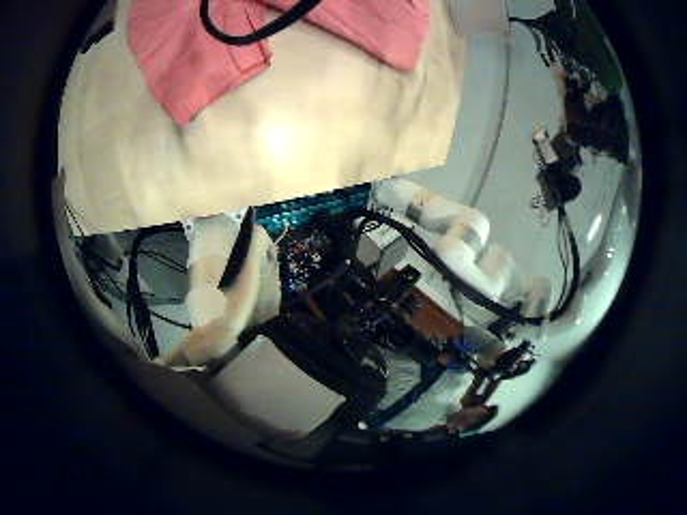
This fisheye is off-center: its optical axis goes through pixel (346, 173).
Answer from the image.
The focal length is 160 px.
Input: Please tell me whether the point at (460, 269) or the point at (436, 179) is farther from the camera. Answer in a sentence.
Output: Of the point at (460, 269) and the point at (436, 179), the one farther from the camera is the point at (436, 179).
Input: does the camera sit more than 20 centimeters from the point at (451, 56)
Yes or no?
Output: yes
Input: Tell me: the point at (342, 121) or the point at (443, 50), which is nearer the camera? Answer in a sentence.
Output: Depth-wise, of the point at (342, 121) and the point at (443, 50), the nearer is the point at (342, 121).
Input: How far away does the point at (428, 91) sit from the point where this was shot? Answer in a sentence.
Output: From the viewpoint of this photo, the point at (428, 91) is 40.1 centimeters away.
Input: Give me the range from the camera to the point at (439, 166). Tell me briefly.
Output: The point at (439, 166) is at a depth of 109.0 centimeters.
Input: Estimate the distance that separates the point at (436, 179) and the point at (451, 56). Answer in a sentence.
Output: The straight-line distance between the point at (436, 179) and the point at (451, 56) is 89.2 centimeters.
